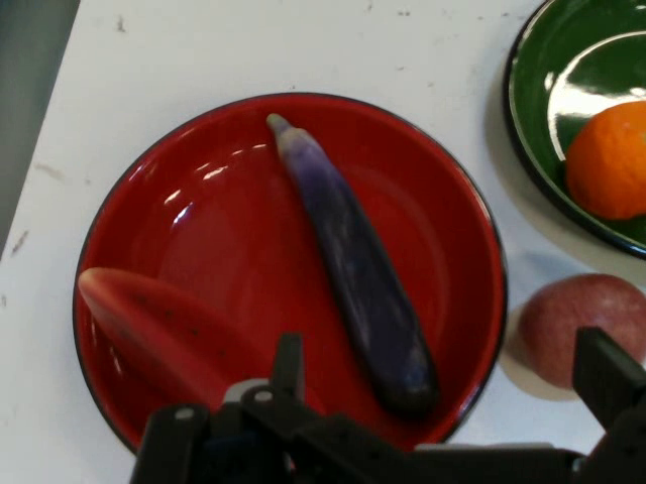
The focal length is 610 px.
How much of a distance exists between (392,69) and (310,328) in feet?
0.648

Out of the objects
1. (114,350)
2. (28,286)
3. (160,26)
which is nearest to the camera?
(114,350)

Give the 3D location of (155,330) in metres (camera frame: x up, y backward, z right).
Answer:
(-0.043, -0.297, -0.081)

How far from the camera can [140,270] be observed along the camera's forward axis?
386 millimetres

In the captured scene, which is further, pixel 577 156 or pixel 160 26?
pixel 160 26

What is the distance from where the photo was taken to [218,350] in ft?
1.004

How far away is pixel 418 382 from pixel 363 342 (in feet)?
0.115

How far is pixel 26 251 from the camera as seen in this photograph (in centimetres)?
40.5

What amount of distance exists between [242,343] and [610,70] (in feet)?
0.990

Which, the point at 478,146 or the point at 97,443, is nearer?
the point at 97,443

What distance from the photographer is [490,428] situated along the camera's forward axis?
13.26 inches

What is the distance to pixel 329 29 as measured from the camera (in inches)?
17.92

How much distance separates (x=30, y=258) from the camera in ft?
1.321

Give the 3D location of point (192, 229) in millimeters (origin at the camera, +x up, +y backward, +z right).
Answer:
(8, -397, -85)

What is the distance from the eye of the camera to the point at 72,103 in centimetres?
45.0

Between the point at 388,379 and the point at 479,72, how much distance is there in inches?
9.18

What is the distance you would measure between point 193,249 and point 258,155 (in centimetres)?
7.8

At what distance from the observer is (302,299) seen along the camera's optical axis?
0.372 m

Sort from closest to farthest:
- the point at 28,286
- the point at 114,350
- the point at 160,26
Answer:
the point at 114,350 → the point at 28,286 → the point at 160,26

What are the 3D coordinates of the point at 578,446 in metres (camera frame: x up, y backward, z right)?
(-0.110, -0.329, 0.136)

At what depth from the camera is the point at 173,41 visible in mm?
464

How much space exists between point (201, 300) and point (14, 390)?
12.3 centimetres
